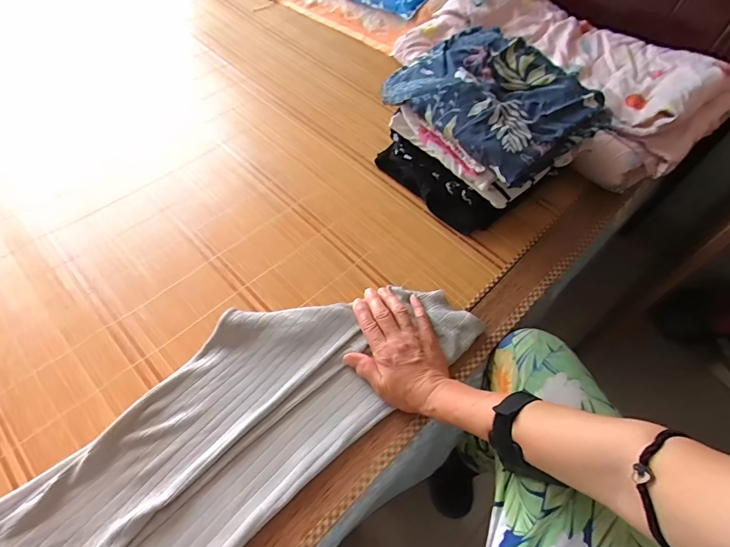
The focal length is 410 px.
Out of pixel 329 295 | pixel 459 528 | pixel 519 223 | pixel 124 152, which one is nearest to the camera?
pixel 329 295

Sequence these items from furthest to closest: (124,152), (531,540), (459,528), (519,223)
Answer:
1. (459,528)
2. (124,152)
3. (519,223)
4. (531,540)

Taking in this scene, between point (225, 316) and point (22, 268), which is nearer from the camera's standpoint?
point (225, 316)

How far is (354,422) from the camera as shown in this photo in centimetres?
48.8

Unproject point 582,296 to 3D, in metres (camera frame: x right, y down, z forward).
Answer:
(0.635, 0.067, 1.195)

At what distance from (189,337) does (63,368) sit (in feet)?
0.499

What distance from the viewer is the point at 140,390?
49.6 centimetres

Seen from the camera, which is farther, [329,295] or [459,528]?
[459,528]

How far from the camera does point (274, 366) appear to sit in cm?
50.3

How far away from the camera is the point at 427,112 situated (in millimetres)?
559

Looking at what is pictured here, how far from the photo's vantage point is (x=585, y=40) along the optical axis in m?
0.764

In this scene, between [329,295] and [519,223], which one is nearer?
[329,295]

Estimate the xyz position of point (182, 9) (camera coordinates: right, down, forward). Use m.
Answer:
(-0.446, -0.646, 1.003)

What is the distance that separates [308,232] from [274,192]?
10.4 centimetres

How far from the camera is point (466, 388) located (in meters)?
0.469

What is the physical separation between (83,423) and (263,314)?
235 millimetres

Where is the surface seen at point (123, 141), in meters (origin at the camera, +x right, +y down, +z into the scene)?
(-0.444, -0.242, 0.751)

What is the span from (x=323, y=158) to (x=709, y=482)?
0.639 m

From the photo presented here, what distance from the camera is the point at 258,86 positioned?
83.2 centimetres

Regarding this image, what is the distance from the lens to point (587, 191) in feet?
2.177

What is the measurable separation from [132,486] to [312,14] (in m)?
1.039

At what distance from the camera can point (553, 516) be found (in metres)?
0.407

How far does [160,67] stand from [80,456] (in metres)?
0.805
